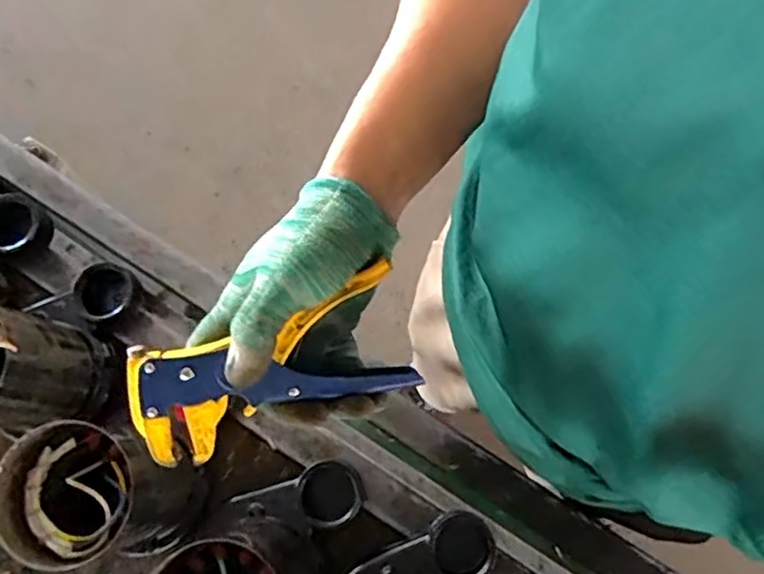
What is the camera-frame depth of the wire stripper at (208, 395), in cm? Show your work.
Edge pixels: (126, 364), (389, 271)
Physical span across the view: about 16.4 cm
Span in pixels = sqrt((389 - 126)^2 + (364 - 271)^2) = 279 px
Focal length: about 670 px
Distance from the camera = focal length * physical span / span in pixels = 670 * 16.4 / 279 = 39.4 cm
